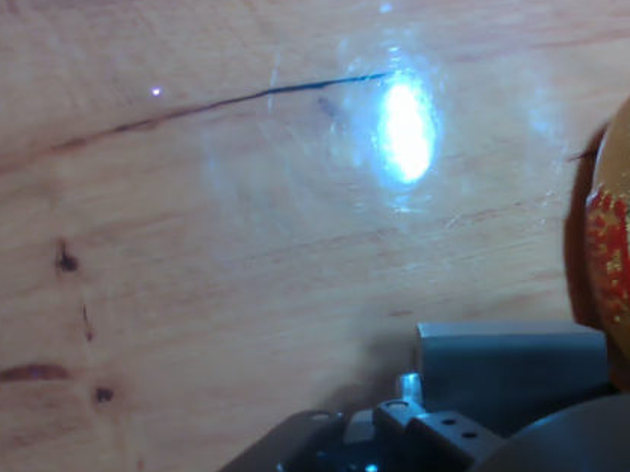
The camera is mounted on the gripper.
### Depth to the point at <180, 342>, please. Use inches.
14.7 in.

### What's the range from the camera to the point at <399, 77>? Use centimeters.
35.9 cm.

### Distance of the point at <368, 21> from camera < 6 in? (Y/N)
N.

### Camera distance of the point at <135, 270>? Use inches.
14.8 in.

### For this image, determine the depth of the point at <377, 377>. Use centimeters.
36.3 cm.

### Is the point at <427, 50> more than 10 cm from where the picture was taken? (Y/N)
Y.

